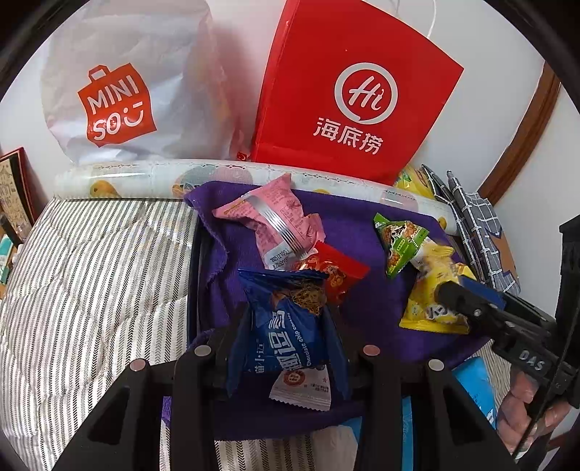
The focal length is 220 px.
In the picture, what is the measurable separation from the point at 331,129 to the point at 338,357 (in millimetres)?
258

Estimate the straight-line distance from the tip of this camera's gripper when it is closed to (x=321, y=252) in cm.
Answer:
5.0

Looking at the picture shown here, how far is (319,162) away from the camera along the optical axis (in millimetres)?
280

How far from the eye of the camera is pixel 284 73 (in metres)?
0.184

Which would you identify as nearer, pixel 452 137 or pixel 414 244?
pixel 414 244

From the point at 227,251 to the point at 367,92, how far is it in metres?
0.239

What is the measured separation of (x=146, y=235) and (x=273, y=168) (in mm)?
147

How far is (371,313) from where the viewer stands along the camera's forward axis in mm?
192

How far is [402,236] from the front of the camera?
214mm

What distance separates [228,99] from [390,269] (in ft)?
0.916

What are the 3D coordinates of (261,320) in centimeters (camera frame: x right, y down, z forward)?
(-1.2, 3.5, 11.1)

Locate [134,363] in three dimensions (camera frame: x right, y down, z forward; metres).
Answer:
(-0.058, 0.043, 0.062)

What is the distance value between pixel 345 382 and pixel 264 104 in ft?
0.892

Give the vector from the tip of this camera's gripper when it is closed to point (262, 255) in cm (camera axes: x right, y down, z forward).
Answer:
(-2.0, -3.2, 5.9)

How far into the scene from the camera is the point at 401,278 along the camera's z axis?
0.230 metres

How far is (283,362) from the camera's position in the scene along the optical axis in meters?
0.107

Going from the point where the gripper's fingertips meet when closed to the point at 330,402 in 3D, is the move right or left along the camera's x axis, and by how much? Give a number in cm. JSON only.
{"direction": "right", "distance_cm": 2.9}

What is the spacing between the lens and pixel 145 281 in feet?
0.519

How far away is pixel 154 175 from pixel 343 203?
0.689 ft

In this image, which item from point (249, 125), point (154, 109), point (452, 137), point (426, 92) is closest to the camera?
point (154, 109)

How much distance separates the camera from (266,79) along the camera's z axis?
0.227 m

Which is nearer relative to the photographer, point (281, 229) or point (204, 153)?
point (281, 229)

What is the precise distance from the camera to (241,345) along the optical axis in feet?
0.294

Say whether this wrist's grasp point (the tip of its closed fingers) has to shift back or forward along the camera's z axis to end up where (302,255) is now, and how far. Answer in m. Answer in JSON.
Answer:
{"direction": "forward", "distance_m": 0.040}

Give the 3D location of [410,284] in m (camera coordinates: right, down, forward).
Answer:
(0.144, 0.039, 0.228)

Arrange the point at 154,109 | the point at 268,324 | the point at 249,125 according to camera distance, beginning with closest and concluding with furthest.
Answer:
the point at 268,324
the point at 154,109
the point at 249,125
